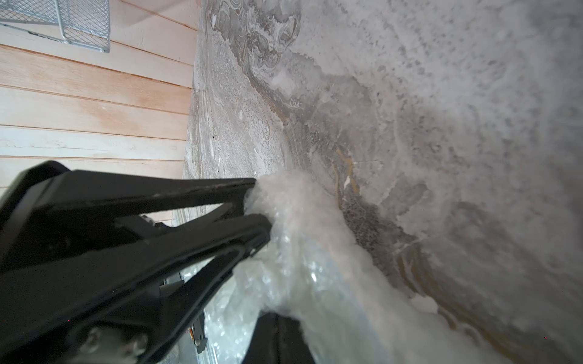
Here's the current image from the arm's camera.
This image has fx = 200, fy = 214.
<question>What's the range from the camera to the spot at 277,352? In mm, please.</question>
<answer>Its depth is about 60 millimeters.</answer>
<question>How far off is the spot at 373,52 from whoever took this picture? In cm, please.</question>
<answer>10.4 centimeters, roughly.</answer>
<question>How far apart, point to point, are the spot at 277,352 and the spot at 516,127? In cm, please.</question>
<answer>10.0 centimeters</answer>
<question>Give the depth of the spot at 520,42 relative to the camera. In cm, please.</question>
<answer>I'd say 6.4 centimeters.</answer>
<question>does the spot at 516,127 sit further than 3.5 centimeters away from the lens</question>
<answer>Yes</answer>
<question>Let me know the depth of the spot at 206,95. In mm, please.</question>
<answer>344 millimeters or so.</answer>
